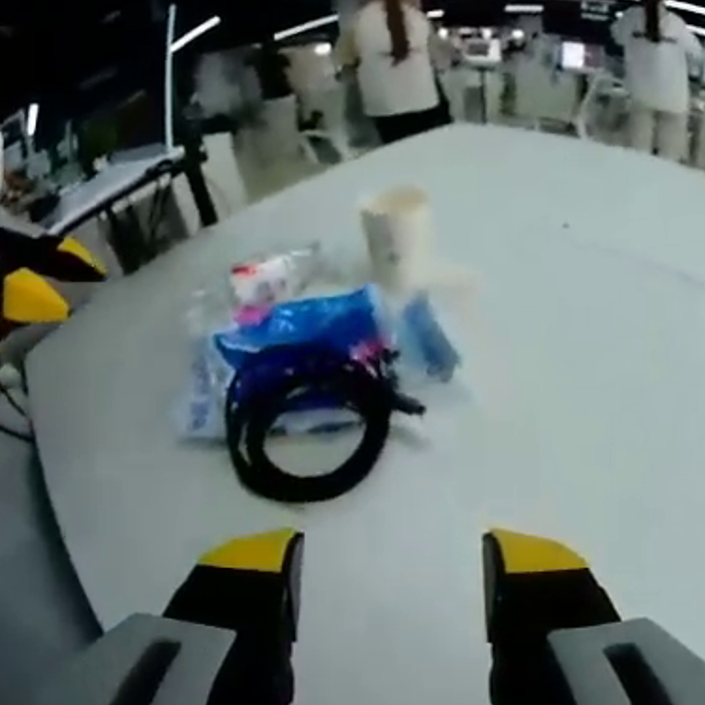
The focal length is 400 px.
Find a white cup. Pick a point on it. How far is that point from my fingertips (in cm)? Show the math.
Where the fingertips would meet: pixel (415, 506), depth ≈ 12.8 cm
White cup: pixel (395, 219), depth ≈ 32.5 cm
Forward = object depth − fingertip depth = 32.5 − 12.8 = 19.7 cm
Right of the fingertips ≈ 0.0 cm
Down from the fingertips ≈ -16.1 cm
Straight-line distance = √(forward² + right² + down²) = √(19.7² + 0.0² + (-16.1)²) = 25.4 cm
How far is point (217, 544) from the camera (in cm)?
20.3
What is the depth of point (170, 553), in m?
0.198
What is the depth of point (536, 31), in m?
2.399
